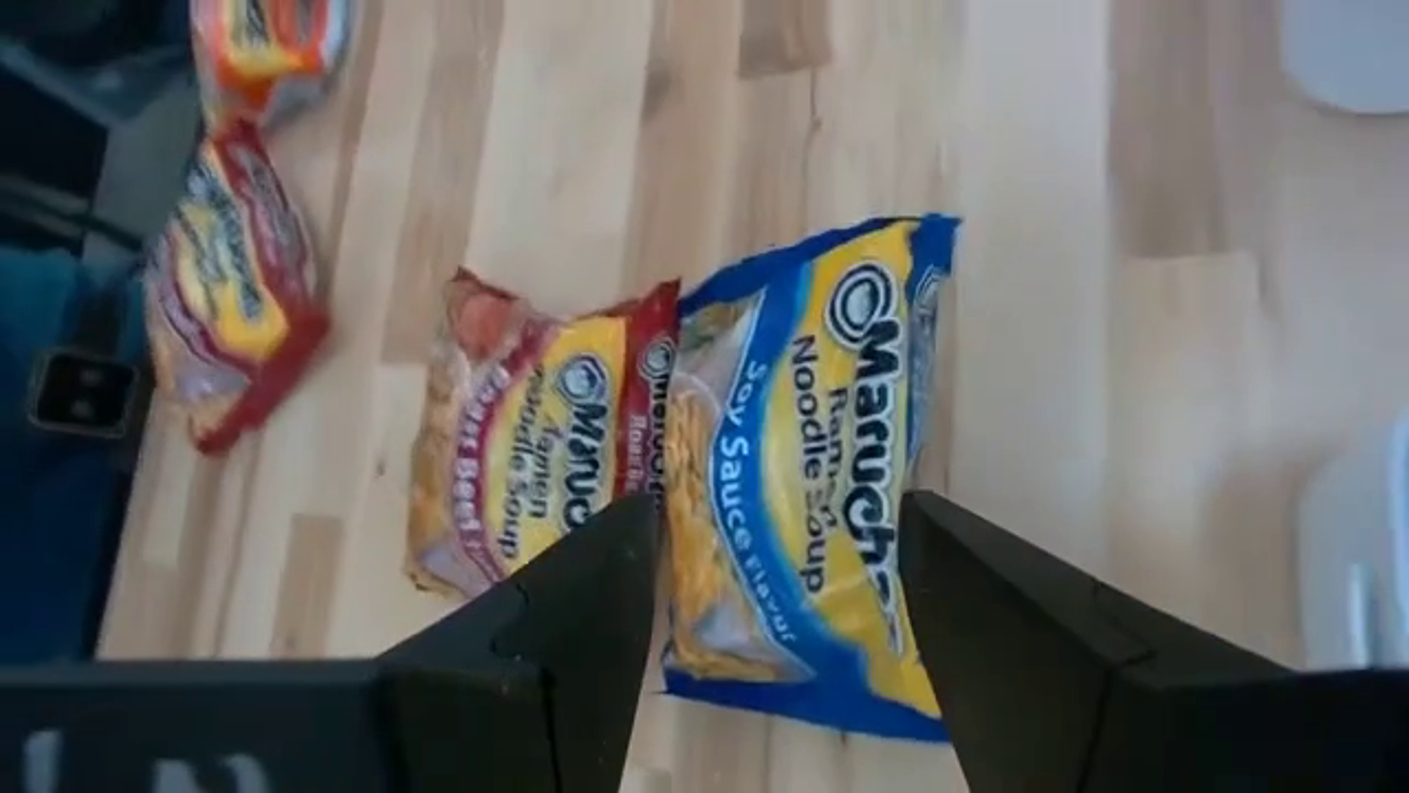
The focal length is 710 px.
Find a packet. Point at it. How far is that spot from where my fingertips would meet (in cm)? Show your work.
Where the fingertips would meet: pixel (780, 520), depth ≈ 10.9 cm
Packet: pixel (809, 322), depth ≈ 19.9 cm
Ahead = object depth - fingertip depth = 19.9 - 10.9 = 9.0 cm
Right of the fingertips ≈ 1.7 cm
Down from the fingertips ≈ -4.0 cm
Total distance = sqrt(ahead^2 + right^2 + down^2) = sqrt(9.0^2 + 1.7^2 + (-4.0)^2) = 10.0 cm
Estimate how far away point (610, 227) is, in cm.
30.0
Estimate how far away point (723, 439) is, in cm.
21.2
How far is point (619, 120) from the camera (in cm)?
30.8
